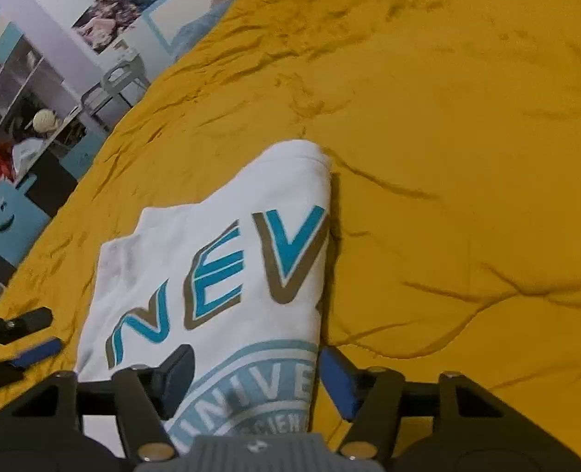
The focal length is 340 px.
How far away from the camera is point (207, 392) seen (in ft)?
0.58

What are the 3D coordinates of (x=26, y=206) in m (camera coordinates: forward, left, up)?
(1.541, 1.489, 0.210)

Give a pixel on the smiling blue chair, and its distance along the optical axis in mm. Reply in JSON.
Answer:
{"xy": [6, 225], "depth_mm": 1431}

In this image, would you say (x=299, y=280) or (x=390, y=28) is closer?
(x=299, y=280)

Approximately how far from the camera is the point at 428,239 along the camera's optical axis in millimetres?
208

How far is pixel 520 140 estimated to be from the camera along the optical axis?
0.21m

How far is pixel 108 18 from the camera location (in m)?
1.54

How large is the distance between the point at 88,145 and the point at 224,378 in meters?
2.03

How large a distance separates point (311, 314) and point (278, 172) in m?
0.13

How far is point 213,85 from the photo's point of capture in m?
0.91

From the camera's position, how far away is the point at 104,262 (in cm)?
32.8

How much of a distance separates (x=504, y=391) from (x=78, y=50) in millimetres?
2456

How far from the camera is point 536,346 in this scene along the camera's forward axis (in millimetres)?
129

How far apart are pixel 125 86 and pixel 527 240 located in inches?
75.90

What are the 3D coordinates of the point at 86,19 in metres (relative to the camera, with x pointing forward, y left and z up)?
(1.525, 1.182, 1.378)

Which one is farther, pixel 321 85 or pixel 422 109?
pixel 321 85

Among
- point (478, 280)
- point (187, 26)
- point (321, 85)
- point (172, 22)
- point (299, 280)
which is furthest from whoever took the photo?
point (172, 22)

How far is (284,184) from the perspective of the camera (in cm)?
26.8
